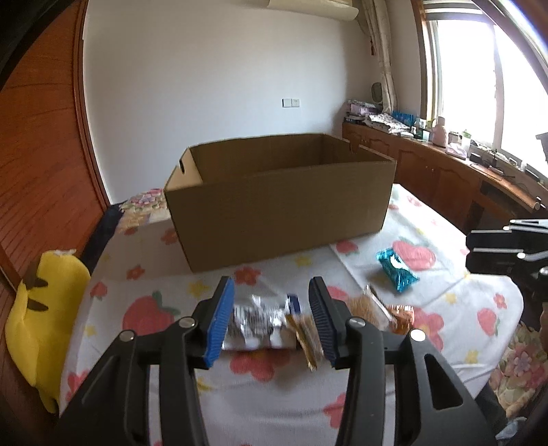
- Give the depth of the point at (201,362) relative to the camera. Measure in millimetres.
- 62 mm.
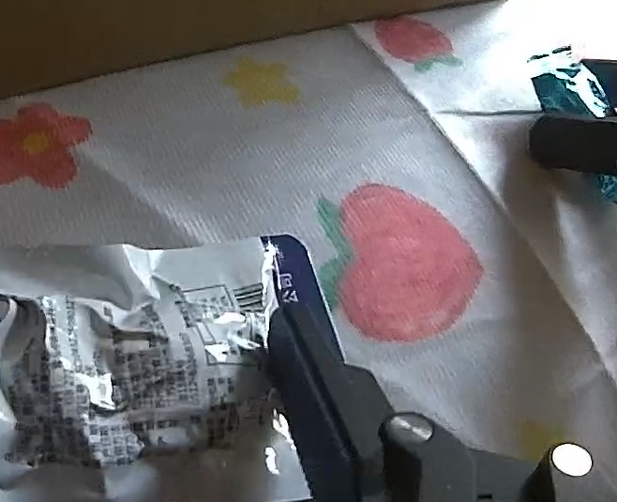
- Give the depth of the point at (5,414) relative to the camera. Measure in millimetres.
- 93 mm.
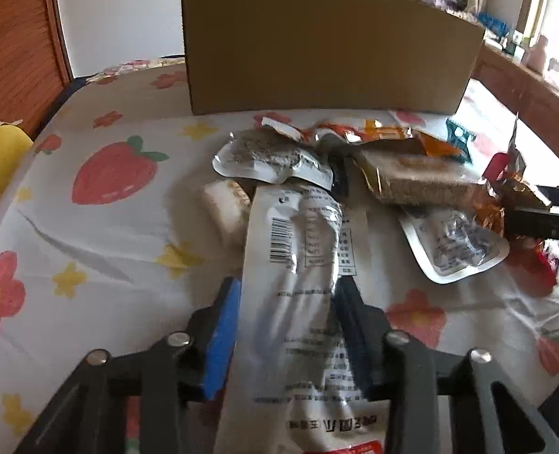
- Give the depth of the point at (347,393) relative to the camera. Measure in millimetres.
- 96 mm.
